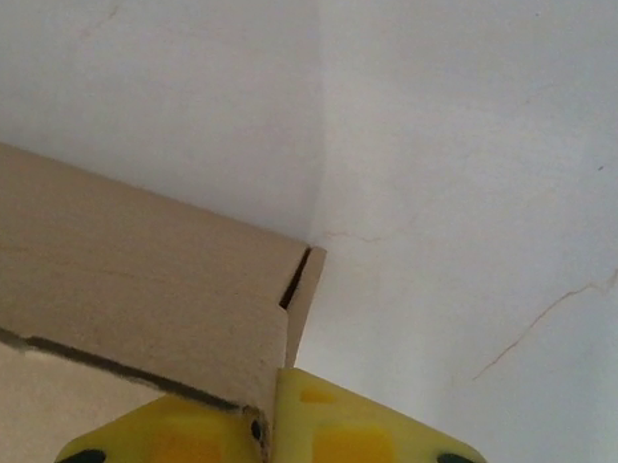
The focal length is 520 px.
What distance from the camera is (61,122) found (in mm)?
271

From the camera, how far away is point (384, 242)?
0.27m

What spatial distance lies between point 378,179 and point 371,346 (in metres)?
0.09

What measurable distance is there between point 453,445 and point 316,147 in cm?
21.1

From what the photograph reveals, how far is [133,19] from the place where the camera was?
0.870ft

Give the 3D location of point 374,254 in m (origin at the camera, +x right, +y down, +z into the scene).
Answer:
(0.032, 0.011, 0.269)

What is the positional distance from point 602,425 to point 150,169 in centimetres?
26.0

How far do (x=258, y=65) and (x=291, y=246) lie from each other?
3.72 inches

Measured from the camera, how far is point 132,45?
0.27 metres

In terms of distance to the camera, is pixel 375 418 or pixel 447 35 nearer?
pixel 375 418

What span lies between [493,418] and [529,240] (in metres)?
0.09

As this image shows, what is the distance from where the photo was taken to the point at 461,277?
26.8 centimetres

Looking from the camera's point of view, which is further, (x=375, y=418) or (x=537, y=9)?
(x=537, y=9)

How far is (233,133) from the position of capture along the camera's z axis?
26.7 cm

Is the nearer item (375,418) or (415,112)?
(375,418)

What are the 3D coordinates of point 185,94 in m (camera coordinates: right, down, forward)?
(-0.065, -0.072, 0.267)

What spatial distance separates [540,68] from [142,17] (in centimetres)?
20.3

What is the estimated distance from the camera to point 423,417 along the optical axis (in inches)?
10.78

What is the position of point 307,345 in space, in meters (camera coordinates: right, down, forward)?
(-0.001, 0.059, 0.273)

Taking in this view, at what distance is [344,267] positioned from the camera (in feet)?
0.89

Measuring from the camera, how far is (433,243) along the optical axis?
10.53 inches
